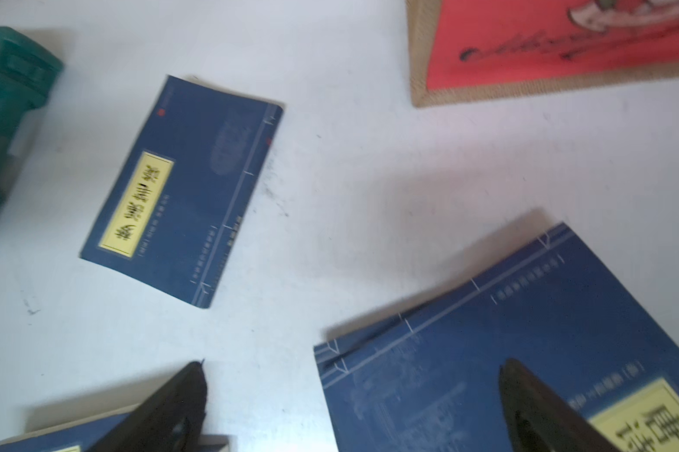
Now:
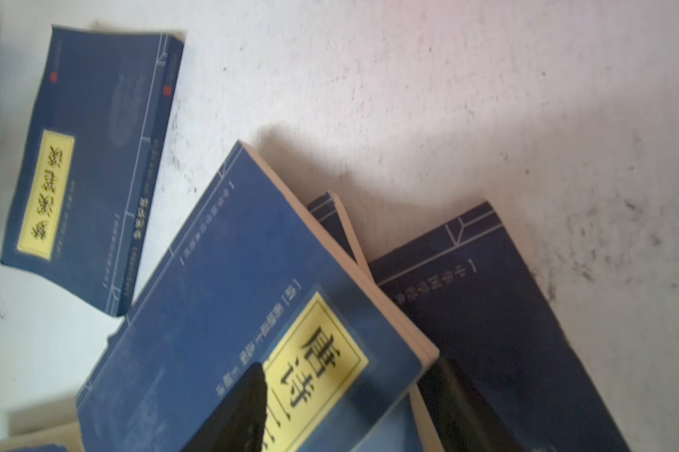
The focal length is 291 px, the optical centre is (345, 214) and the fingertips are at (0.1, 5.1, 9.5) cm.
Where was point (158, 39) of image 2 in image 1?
[266, 105]
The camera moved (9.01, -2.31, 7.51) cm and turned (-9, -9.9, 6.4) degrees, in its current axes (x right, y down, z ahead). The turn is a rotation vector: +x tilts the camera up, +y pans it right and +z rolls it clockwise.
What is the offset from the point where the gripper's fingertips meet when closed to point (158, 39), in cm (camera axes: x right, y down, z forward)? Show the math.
In image 1: (266, 105)
Lens distortion: small
With the camera's turn undone = (266, 105) rotated by (9, 9.9, -6.4) degrees = (300, 62)
Shift in x = 300 - 158 = 142 px
Pixels from centre = 300 - 345 = -45 px
Depth = (focal length * move right - pixels from centre * move ahead) / shift = (291 * 9.01 - (-45) * 7.51) / 142 = (2621.91 - (-337.95)) / 142 = 2959.86 / 142 = 20.8 cm
Right of the camera: about -13.5 cm
Down from the camera: about -11.7 cm
From the fingertips = (right, down, depth) - fingertips = (-13.5, -11.7, 20.8) - (0.1, 5.1, 9.5) = (-13.6, -16.8, 11.3) cm
If I closed now, would that point be between the fingertips? no
